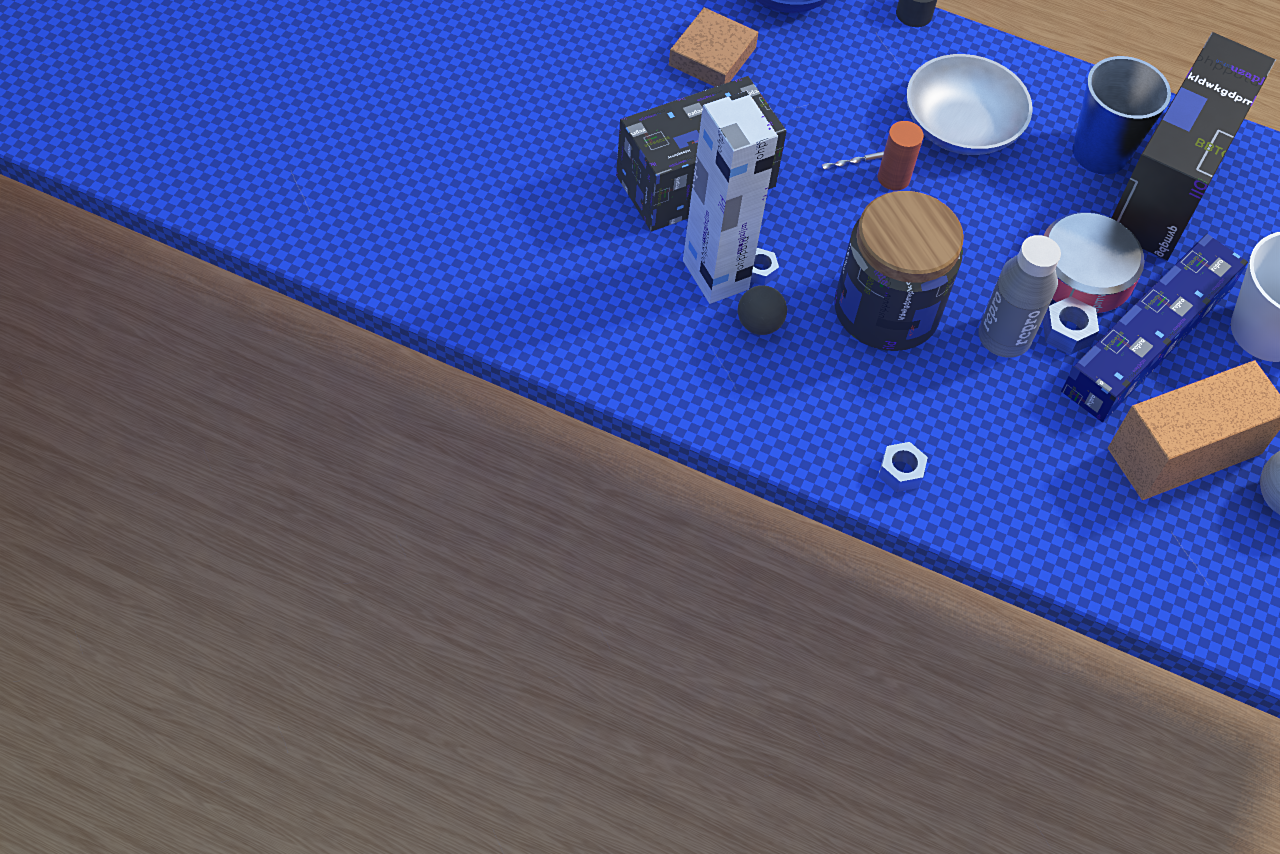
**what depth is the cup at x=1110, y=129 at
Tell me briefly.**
The camera is 1.4 metres from the cup at x=1110, y=129.

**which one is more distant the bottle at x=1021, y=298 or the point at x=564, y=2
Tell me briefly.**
Farther: the point at x=564, y=2

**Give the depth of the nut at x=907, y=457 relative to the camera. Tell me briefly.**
It's roughly 1.3 metres from the lens.

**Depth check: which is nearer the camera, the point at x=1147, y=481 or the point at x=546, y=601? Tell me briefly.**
The point at x=1147, y=481 is nearer the lens.

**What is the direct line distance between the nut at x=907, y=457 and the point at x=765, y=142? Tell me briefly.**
Somewhere around 0.3 metres.

